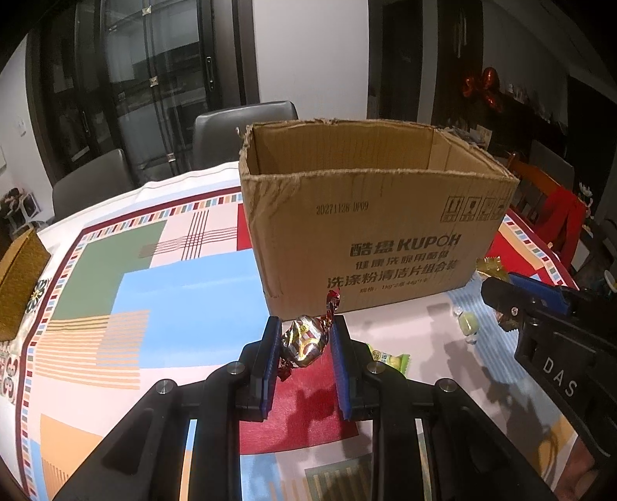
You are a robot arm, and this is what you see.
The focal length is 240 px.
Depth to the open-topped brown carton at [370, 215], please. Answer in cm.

About 14.9 cm.

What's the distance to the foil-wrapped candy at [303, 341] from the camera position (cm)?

10.7 cm, roughly.

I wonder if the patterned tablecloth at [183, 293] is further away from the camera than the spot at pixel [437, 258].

yes

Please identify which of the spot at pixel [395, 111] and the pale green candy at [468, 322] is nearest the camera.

The pale green candy at [468, 322] is closer to the camera.

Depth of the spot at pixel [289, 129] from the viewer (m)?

Its depth is about 0.234 m.

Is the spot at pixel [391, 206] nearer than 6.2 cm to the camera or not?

no

